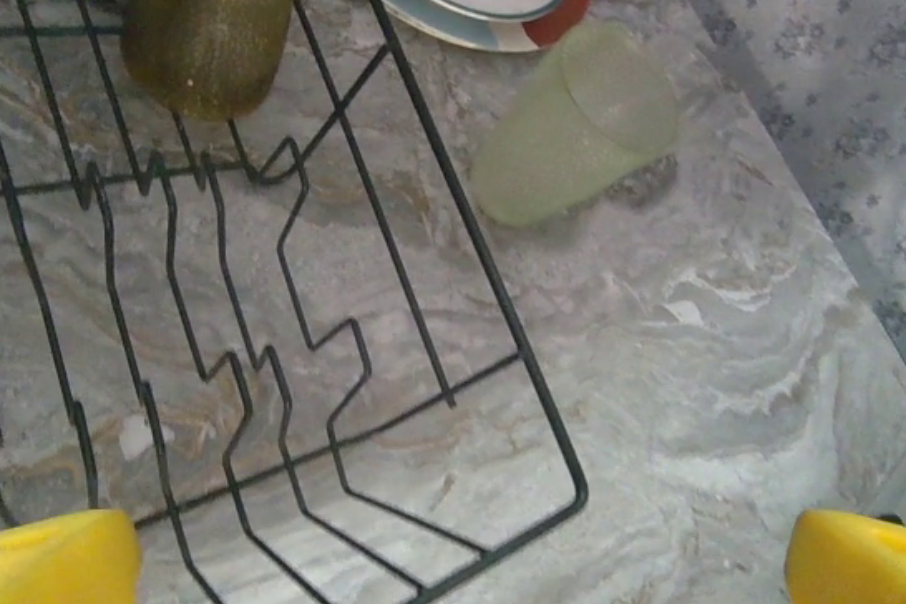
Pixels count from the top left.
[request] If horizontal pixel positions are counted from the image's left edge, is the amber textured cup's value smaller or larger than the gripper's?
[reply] smaller
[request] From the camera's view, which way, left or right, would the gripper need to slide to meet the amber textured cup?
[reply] left
